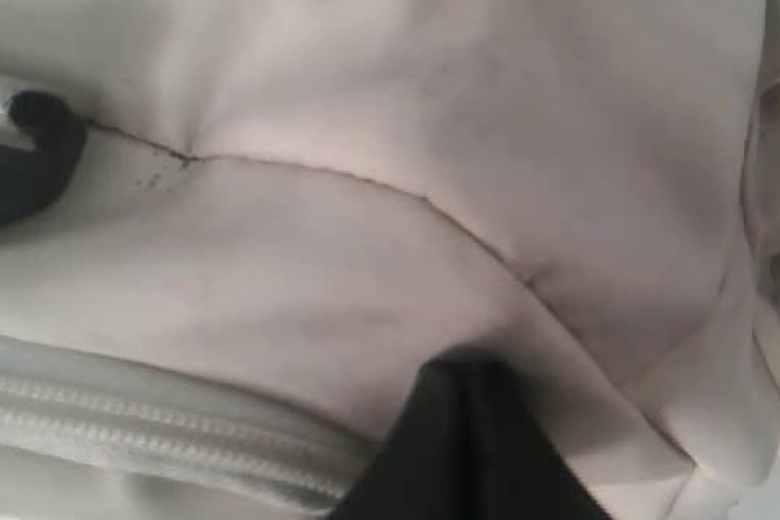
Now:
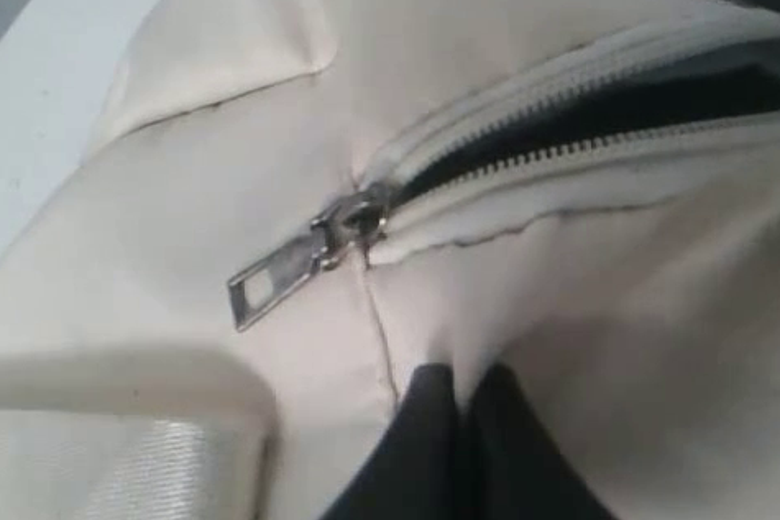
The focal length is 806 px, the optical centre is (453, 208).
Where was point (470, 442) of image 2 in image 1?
on the gripper
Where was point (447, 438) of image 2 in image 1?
on the gripper
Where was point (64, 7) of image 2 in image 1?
out of view
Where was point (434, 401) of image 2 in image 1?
on the gripper
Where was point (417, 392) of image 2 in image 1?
on the gripper
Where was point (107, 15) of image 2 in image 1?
out of view
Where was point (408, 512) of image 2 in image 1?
on the gripper
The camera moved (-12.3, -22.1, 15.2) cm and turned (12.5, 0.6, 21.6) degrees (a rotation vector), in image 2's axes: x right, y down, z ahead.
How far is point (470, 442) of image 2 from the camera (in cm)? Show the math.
Match in image 1: it moves with the camera, so can't triangulate
Estimated depth ≈ 9.6 cm
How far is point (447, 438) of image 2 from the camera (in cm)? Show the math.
Match in image 1: it moves with the camera, so can't triangulate
Estimated depth ≈ 9.3 cm
